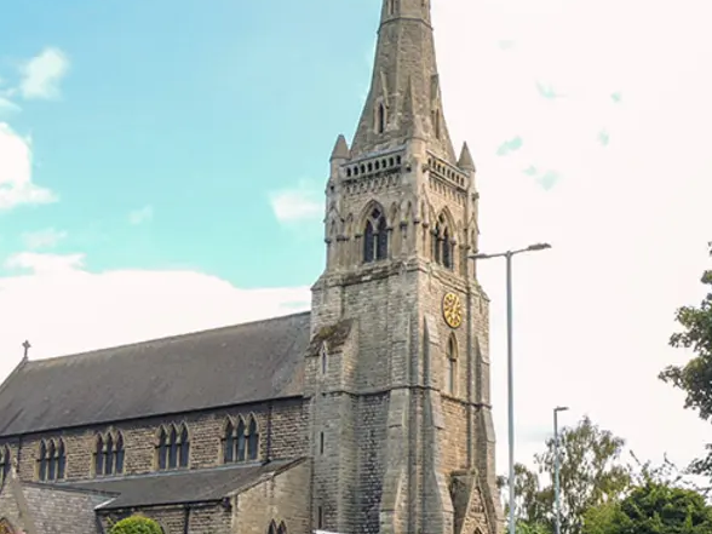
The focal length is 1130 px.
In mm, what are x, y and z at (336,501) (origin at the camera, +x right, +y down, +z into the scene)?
(-777, 9343, 45308)

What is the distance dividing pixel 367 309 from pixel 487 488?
359 inches

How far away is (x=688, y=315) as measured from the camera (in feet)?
89.5

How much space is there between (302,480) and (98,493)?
9399 mm

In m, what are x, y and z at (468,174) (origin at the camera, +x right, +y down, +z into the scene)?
(5.27, -4.33, 53.13)

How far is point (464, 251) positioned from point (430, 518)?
13002mm

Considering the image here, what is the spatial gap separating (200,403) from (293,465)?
698 centimetres

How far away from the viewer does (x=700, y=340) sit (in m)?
27.4

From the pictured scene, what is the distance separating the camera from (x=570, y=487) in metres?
70.9

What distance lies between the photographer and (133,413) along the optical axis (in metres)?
53.6

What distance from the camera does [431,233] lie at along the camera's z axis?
49707 mm

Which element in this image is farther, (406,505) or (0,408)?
(0,408)

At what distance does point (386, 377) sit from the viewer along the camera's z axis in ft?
153

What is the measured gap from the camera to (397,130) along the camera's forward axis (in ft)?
168

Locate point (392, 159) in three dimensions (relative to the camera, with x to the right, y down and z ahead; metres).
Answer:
(1.65, -4.77, 50.28)

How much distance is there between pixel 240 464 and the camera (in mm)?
48987

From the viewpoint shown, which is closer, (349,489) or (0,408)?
(349,489)

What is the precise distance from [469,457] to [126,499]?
14.4 meters

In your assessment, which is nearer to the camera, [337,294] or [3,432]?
[337,294]

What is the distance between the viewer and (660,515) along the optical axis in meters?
49.3

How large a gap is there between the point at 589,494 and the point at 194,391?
2974 centimetres
